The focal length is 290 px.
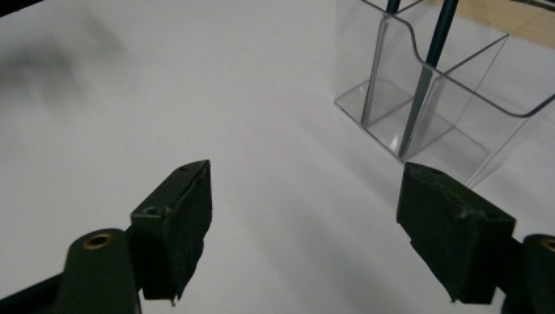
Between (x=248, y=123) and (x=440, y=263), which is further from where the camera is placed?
(x=248, y=123)

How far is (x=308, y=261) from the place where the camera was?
183 millimetres

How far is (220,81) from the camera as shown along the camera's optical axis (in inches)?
11.61

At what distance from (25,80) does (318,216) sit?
0.40 m

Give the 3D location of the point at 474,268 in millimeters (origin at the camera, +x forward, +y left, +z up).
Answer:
(67, -47, -27)

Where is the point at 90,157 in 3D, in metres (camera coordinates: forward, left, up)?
(0.265, 0.174, -0.001)

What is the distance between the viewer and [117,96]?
1.016 feet

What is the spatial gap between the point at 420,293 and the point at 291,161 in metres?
0.12

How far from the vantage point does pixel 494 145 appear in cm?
14.8

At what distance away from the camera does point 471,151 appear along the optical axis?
0.536ft

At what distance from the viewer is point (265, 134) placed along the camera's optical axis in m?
0.25

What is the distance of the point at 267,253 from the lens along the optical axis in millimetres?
189

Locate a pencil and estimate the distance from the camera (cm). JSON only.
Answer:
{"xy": [422, 79], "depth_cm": 15.3}

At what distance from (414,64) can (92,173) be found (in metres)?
0.27

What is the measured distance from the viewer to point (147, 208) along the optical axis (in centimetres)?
6.8

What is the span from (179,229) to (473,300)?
0.247 feet

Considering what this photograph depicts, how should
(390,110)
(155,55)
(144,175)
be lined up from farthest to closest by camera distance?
(155,55)
(144,175)
(390,110)

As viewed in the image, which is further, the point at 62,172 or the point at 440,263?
the point at 62,172

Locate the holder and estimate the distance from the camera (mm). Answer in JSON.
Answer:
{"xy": [444, 104], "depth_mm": 153}
